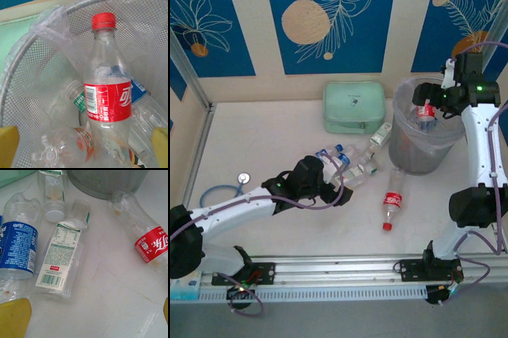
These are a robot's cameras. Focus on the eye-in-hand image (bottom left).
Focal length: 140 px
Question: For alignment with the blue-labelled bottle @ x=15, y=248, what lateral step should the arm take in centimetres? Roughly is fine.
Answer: 12 left

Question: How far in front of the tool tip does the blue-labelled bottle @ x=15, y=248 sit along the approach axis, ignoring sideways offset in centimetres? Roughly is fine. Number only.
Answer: 11

